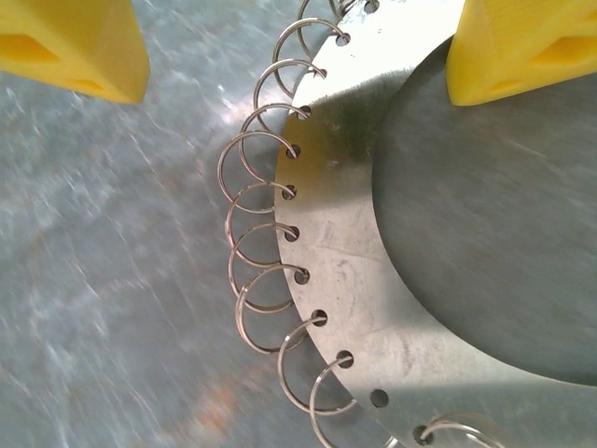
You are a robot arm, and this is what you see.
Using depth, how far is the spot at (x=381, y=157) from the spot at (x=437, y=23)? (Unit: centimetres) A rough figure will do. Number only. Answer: 4
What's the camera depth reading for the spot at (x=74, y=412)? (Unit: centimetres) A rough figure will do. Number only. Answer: 12
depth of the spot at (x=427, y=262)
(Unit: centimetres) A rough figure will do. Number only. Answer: 9
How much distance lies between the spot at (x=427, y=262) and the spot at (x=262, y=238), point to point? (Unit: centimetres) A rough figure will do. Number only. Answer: 5
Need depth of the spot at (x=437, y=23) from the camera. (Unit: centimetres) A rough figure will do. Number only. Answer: 10
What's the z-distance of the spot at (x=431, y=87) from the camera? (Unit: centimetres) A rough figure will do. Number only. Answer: 10
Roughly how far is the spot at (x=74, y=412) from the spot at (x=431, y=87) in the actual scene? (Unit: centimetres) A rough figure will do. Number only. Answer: 15
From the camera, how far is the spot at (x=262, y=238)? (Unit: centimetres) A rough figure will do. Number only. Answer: 11
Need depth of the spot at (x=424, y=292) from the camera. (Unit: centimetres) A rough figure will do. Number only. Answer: 9
